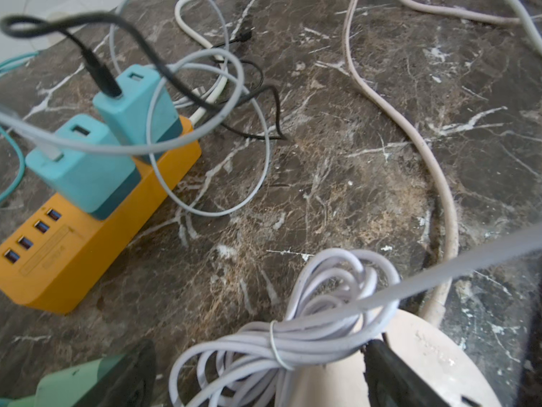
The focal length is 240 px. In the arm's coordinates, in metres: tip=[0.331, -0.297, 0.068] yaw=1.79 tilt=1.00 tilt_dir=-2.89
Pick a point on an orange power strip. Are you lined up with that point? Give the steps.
Orange power strip: pixel (50, 262)
Where the gripper would land if it went straight down: (260, 356)
Error right in the image ~ -0.128 m
Error up in the image ~ 0.049 m
Image right, in the arm's axes = (cos(yaw), sin(yaw)) = (cos(1.79), sin(1.79)) = (-0.217, 0.976)
Image up, in the arm's axes = (-sin(yaw), cos(yaw)) = (-0.976, -0.217)
Move = error right * image right + error up * image up = -0.128 * (-0.217, 0.976) + 0.049 * (-0.976, -0.217) = (-0.020, -0.136) m
New position = tip + move = (0.331, -0.297) + (-0.020, -0.136) = (0.311, -0.433) m
Distance to move = sqrt((-0.020)**2 + (-0.136)**2) = 0.137 m
Lined up (within 0.02 m)? 0.137 >= 0.02, so no
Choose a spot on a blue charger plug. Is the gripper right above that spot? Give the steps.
Blue charger plug: pixel (95, 180)
Where the gripper would land if it went straight down: (260, 356)
Error right in the image ~ -0.094 m
Error up in the image ~ 0.083 m
Image right, in the arm's axes = (cos(yaw), sin(yaw)) = (cos(1.79), sin(1.79)) = (-0.217, 0.976)
Image up, in the arm's axes = (-sin(yaw), cos(yaw)) = (-0.976, -0.217)
Move = error right * image right + error up * image up = -0.094 * (-0.217, 0.976) + 0.083 * (-0.976, -0.217) = (-0.061, -0.110) m
New position = tip + move = (0.331, -0.297) + (-0.061, -0.110) = (0.270, -0.407) m
Distance to move = sqrt((-0.061)**2 + (-0.110)**2) = 0.126 m
Lined up (within 0.02 m)? 0.126 >= 0.02, so no
